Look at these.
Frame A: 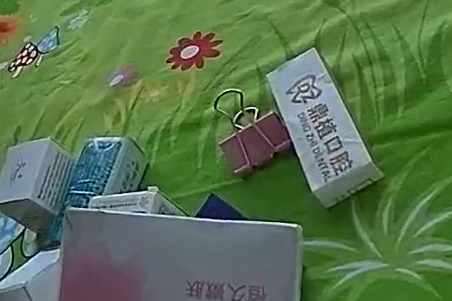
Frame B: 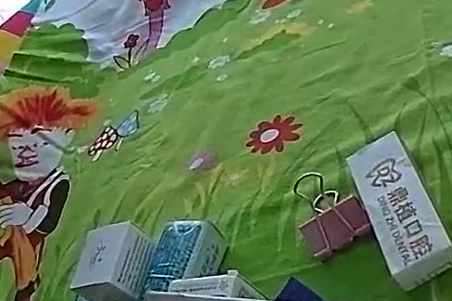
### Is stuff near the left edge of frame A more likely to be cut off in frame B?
no

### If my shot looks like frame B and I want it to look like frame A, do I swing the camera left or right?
right

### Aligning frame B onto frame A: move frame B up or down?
up

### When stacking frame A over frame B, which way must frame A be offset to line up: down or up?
down

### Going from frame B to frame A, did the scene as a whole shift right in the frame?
no

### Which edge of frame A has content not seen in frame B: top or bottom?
bottom

